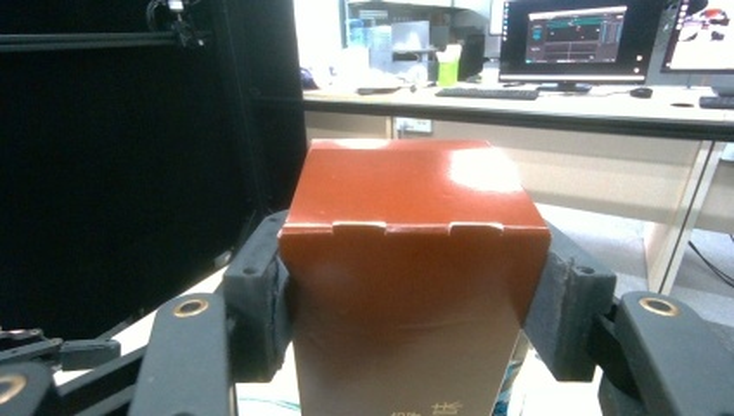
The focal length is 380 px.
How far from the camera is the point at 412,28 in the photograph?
360.5cm

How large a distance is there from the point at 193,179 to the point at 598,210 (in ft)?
5.27

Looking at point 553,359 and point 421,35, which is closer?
point 553,359

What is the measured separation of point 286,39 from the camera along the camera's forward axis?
1.33 m

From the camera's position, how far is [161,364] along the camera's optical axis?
2.09 inches

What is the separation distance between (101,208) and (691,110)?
188.9 centimetres

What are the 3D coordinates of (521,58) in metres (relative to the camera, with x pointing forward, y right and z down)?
(1.728, 0.720, -0.705)

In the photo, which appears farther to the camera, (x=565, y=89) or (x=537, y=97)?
(x=565, y=89)

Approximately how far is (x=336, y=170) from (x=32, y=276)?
1384 mm

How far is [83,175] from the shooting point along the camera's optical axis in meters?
1.14

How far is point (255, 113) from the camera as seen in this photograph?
4.987ft

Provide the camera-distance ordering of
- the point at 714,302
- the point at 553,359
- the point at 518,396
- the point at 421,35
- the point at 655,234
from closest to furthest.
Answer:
the point at 553,359, the point at 518,396, the point at 714,302, the point at 655,234, the point at 421,35

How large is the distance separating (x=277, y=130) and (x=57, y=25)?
71.3cm

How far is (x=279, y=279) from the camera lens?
0.253 feet

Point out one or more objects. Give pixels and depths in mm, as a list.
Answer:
- box (412, 286): 80 mm

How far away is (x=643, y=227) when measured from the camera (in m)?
1.98

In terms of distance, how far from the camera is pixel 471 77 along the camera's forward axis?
2041 mm

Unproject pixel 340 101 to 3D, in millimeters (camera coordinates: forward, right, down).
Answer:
(1376, -95, -399)
